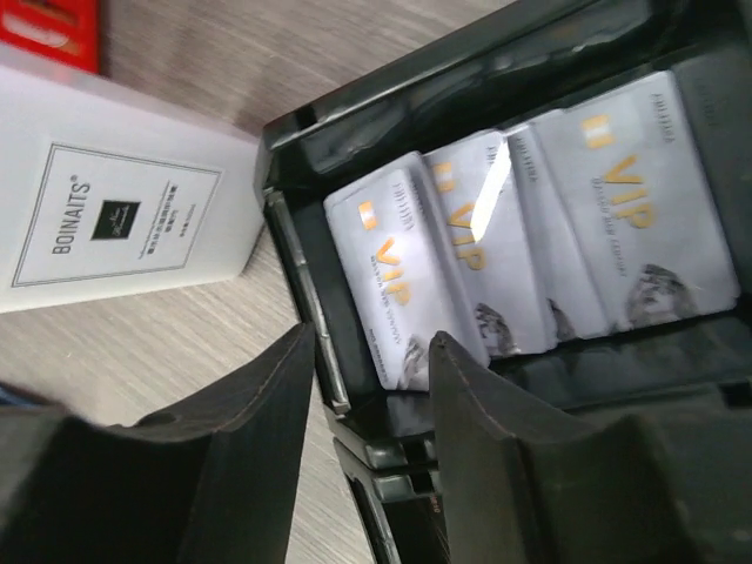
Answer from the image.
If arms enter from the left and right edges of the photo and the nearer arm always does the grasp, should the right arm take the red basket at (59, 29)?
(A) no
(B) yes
A
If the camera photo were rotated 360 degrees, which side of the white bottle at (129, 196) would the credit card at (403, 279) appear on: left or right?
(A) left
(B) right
B
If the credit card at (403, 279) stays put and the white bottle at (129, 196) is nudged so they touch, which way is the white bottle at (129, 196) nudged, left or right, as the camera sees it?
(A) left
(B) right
B
